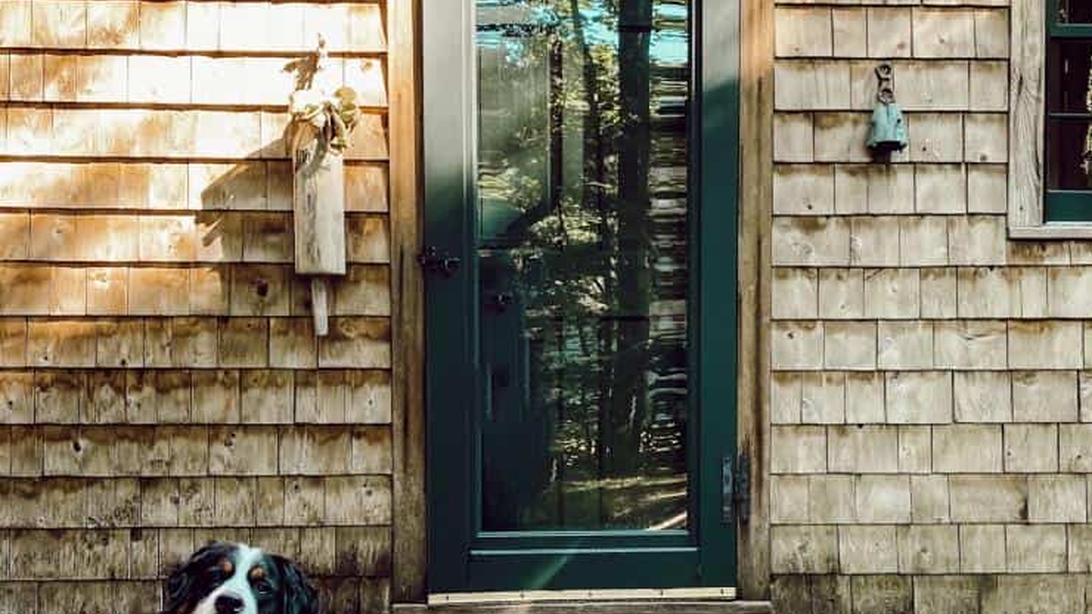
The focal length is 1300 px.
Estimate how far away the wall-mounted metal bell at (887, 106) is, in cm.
423.4
